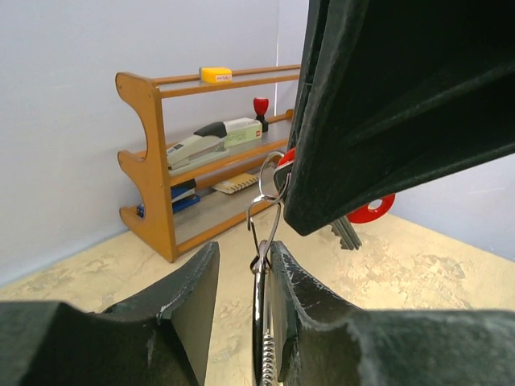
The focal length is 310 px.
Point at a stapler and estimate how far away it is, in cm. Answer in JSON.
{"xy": [203, 148], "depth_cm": 55.6}
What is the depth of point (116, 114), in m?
0.577
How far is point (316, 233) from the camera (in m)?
0.640
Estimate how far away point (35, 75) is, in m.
0.469
